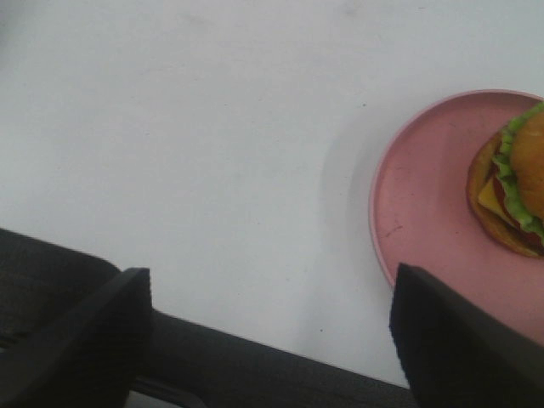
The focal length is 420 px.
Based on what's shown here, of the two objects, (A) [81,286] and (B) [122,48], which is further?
(B) [122,48]

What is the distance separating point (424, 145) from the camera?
1.144 feet

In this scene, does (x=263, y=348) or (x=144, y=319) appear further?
(x=263, y=348)

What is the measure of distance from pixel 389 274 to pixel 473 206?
0.082 m

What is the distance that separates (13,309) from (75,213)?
0.081 m

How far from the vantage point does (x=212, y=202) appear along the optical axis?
1.124 feet

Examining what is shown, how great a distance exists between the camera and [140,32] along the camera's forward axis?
1.270 ft

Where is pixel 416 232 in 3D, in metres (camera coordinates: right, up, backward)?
(0.112, -0.035, -0.332)

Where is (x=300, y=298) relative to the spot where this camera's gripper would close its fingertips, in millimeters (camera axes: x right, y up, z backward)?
(21, -53, -201)

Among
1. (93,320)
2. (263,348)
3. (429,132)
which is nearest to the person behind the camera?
(93,320)

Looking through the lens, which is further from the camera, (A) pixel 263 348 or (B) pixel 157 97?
(B) pixel 157 97

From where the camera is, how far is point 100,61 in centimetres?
37.8

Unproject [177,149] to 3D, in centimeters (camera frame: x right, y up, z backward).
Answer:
(-7.9, 3.2, -35.6)

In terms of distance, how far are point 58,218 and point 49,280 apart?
4.8 cm

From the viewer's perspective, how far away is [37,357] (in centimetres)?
7.3

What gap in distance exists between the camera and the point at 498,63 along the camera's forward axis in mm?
384

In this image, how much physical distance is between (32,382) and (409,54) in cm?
38.7

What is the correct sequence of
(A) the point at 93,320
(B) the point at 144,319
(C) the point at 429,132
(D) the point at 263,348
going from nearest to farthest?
(A) the point at 93,320 → (B) the point at 144,319 → (D) the point at 263,348 → (C) the point at 429,132

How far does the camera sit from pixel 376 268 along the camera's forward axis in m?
0.329

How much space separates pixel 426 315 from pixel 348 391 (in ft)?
0.768

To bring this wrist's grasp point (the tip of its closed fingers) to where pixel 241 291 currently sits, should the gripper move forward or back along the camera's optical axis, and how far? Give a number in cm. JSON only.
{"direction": "forward", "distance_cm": 20.2}

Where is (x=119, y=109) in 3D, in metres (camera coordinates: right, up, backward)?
(-0.131, 0.067, -0.365)

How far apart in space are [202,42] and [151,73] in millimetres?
54

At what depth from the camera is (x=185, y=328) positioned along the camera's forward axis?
31.3cm

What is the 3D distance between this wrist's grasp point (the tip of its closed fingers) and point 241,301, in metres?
0.208

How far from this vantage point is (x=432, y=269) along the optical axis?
1.065 feet

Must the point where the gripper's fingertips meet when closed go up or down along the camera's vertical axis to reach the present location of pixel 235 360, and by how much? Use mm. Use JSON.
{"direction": "down", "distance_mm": 93}
